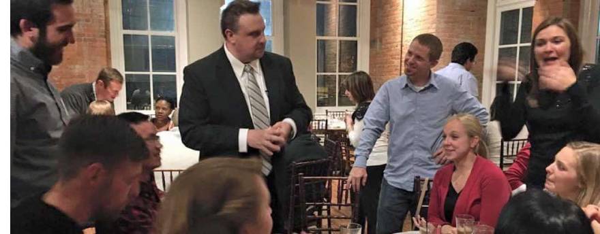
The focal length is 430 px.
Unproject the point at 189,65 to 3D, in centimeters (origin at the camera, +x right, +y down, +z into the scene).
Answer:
(-40, -19, 157)

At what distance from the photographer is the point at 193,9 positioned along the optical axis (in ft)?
19.3

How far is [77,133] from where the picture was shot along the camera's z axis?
3.62 ft

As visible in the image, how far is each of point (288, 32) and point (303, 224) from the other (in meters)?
4.42

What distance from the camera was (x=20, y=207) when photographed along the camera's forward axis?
0.99 m

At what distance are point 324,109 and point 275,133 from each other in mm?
5663

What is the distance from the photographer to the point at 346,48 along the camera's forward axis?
7.32 metres

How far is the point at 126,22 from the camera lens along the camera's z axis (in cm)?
593

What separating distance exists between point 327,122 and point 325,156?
9.02ft

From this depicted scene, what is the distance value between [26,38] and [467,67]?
3.94 metres

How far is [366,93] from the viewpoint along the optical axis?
3137 mm

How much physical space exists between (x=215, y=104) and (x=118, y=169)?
503 mm

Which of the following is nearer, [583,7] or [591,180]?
[591,180]

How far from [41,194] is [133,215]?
0.43 metres

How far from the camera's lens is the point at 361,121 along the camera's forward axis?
288cm

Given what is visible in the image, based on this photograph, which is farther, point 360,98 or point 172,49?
point 172,49

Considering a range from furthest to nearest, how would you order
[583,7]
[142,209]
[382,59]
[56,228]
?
[382,59], [583,7], [142,209], [56,228]

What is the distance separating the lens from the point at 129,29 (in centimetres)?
596

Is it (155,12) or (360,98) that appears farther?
(155,12)

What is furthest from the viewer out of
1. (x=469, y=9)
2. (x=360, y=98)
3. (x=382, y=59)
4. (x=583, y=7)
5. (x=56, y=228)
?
(x=382, y=59)

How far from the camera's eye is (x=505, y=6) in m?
5.21

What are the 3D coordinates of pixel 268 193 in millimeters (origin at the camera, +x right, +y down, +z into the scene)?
(-79, 192, 1074)

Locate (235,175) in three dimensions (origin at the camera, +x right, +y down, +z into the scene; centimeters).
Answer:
(-14, 13, 96)
